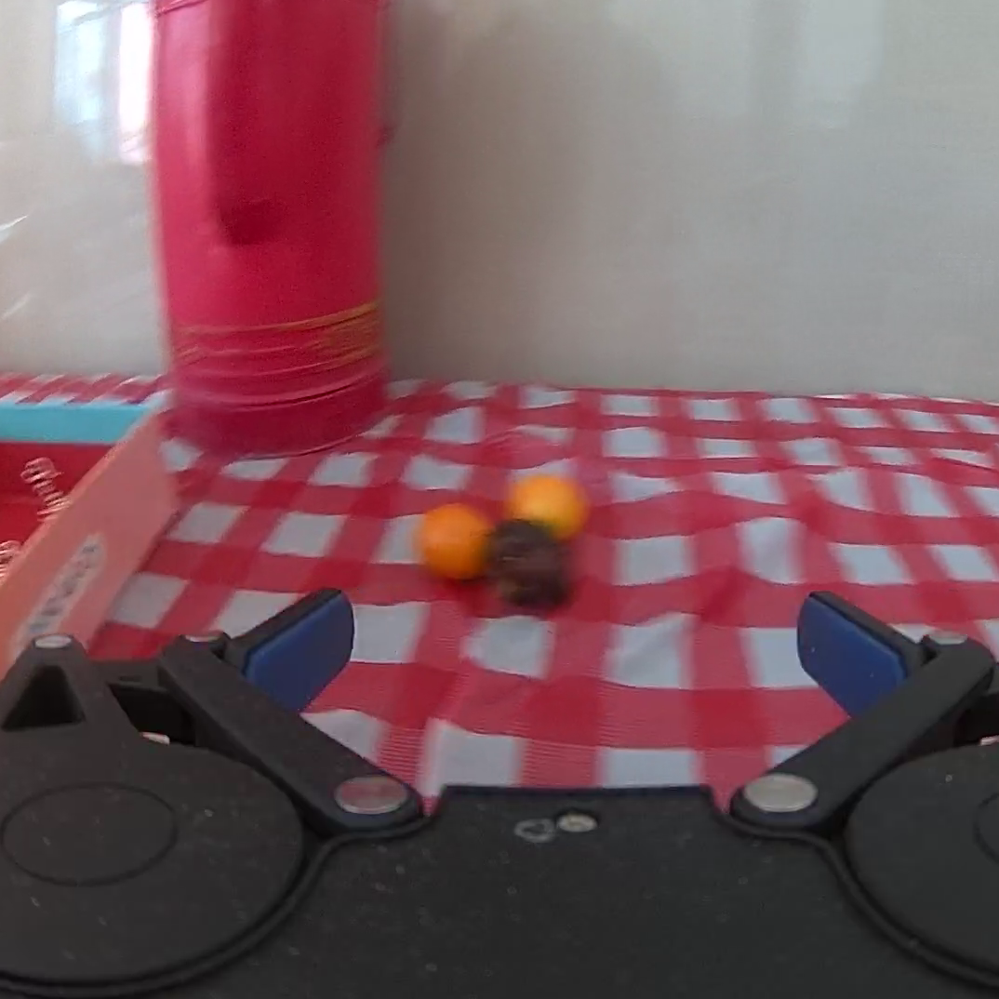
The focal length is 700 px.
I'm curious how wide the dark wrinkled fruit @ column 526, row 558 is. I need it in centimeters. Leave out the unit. 3.1
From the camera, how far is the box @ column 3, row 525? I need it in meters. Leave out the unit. 0.271
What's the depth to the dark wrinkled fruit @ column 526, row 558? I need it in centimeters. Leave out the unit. 26.2
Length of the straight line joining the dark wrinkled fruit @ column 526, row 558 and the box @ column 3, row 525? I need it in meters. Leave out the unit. 0.284
